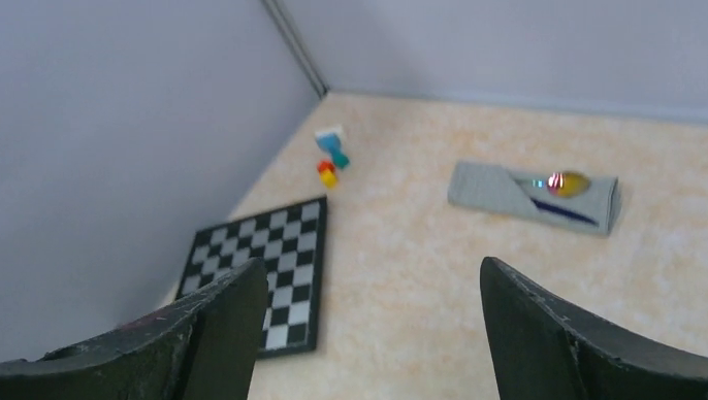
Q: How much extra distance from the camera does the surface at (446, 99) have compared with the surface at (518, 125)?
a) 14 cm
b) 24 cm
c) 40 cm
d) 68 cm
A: a)
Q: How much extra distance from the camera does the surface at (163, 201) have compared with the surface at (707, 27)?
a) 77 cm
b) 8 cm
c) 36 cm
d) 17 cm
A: c)
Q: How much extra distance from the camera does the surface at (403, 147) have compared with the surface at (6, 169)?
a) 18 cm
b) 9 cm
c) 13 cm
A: a)
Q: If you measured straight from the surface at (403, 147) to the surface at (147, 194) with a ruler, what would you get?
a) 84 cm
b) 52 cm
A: b)
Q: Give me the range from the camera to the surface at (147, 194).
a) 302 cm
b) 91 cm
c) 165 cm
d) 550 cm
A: b)
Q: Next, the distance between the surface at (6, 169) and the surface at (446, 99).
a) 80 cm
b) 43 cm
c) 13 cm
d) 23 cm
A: a)
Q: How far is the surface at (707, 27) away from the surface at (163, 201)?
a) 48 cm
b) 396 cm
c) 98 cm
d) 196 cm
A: c)
